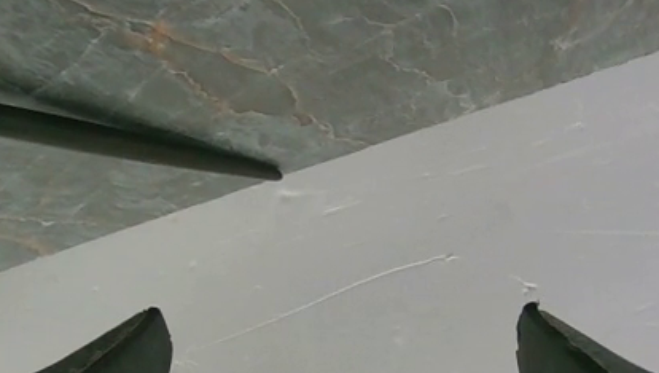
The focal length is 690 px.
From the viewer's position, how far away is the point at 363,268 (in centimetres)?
25.7

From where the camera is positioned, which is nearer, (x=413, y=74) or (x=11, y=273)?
(x=413, y=74)

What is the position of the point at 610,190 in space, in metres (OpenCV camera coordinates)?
(0.105, 0.002, 0.253)

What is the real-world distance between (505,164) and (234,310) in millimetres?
116

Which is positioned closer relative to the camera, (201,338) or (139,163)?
(139,163)

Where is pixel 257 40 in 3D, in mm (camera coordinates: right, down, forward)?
(-16, -33, 159)

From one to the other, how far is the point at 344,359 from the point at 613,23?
14.4cm

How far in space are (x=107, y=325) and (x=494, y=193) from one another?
15.7 cm

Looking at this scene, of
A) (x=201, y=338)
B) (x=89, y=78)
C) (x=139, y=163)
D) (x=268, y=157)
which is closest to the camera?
(x=89, y=78)

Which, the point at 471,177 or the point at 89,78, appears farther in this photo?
the point at 471,177

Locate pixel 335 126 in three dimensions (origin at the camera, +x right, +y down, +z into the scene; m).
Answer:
(0.002, -0.018, 0.217)

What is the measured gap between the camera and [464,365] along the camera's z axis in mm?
244

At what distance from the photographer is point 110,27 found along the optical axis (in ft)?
0.456

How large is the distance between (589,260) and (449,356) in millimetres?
62

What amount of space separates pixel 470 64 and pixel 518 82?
3.1 cm

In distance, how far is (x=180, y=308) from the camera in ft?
0.856

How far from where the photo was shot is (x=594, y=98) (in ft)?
0.854

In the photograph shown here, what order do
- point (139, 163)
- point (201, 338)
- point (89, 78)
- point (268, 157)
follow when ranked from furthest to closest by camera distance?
point (201, 338) > point (268, 157) > point (139, 163) > point (89, 78)

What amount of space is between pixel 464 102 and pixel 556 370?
12.9 cm

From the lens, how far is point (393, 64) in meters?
0.191

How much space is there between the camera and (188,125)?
18.6 centimetres

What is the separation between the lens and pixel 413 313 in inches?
9.87

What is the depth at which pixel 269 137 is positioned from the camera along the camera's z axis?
0.691 ft
